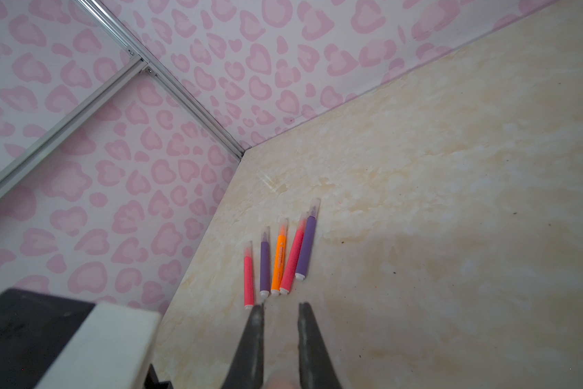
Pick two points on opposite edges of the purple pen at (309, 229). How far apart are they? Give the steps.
True size ~ 13.9 cm
Edge pixels: (299, 280), (316, 198)
Apparent size = sqrt((316 - 299)**2 + (280 - 198)**2) = 84 px
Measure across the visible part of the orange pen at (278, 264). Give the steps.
True size ~ 13.9 cm
Edge pixels: (275, 294), (285, 218)
Apparent size = sqrt((285 - 275)**2 + (294 - 218)**2) = 77 px
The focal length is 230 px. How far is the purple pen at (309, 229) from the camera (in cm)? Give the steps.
Distance from the camera = focal length * true size / apparent size = 230 * 13.9 / 84 = 38.1 cm
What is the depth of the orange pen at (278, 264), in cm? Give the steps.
Distance from the camera = focal length * true size / apparent size = 230 * 13.9 / 77 = 41.5 cm
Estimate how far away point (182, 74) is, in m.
0.71
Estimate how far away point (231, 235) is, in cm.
56.0
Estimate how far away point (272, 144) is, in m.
0.71
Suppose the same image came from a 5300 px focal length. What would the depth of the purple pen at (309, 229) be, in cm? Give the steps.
Distance from the camera = focal length * true size / apparent size = 5300 * 13.9 / 84 = 877.0 cm
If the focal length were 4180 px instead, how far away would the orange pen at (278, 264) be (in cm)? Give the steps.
Distance from the camera = focal length * true size / apparent size = 4180 * 13.9 / 77 = 754.6 cm
